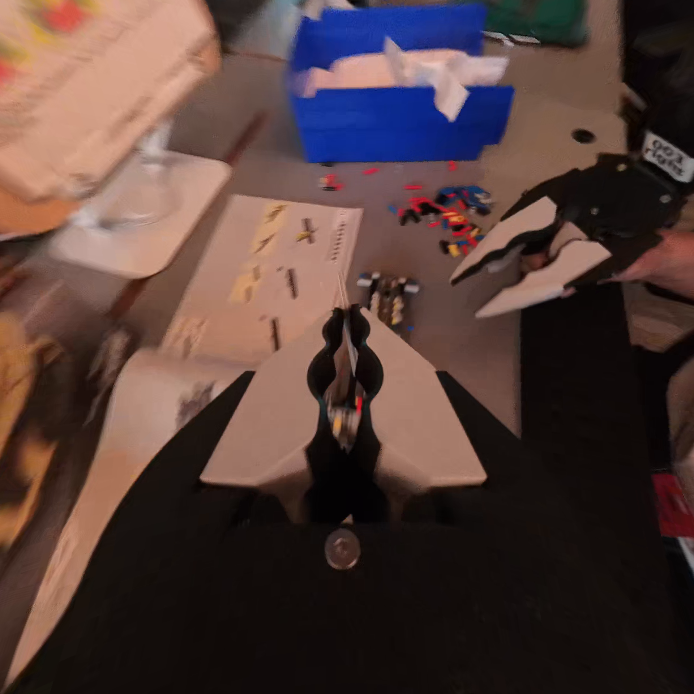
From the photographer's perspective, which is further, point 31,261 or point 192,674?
point 31,261

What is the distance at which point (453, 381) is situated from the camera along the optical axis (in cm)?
9.4

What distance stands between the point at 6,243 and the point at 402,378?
0.666m

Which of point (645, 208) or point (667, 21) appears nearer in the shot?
point (645, 208)

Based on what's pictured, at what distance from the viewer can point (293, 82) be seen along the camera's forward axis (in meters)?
0.383

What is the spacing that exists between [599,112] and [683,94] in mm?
490

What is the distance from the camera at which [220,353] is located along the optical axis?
0.329 meters

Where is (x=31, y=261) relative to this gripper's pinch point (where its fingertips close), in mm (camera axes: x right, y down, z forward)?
(-420, -99, 236)

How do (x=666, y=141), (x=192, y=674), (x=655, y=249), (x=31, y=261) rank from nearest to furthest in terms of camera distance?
(x=192, y=674)
(x=666, y=141)
(x=655, y=249)
(x=31, y=261)

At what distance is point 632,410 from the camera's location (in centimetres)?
27.4

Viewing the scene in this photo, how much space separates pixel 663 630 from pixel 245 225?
565 millimetres

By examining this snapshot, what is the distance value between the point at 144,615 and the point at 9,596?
0.336 m

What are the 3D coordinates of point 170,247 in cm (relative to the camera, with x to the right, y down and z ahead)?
(-23.7, -13.3, 39.1)

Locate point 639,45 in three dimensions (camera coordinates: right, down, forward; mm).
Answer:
(617, -635, 613)

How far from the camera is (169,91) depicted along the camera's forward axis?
0.300 m

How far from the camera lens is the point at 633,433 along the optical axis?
266mm

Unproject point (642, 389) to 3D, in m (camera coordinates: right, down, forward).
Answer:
(0.360, 0.051, 0.354)

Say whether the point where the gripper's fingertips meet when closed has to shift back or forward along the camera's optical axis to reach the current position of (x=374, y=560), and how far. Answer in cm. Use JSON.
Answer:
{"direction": "back", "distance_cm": 10.4}

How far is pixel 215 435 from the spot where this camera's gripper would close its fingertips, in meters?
0.093

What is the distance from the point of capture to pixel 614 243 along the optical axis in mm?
220

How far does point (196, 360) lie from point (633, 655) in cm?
33.1

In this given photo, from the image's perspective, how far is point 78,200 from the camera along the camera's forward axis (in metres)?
0.265

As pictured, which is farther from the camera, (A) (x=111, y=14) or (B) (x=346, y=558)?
(A) (x=111, y=14)

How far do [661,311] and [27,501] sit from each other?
1697mm

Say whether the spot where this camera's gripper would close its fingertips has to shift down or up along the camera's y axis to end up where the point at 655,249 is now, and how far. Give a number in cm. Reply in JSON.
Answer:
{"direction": "up", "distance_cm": 7.1}

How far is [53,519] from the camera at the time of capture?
257 mm

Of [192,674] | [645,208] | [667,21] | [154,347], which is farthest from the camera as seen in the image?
[667,21]
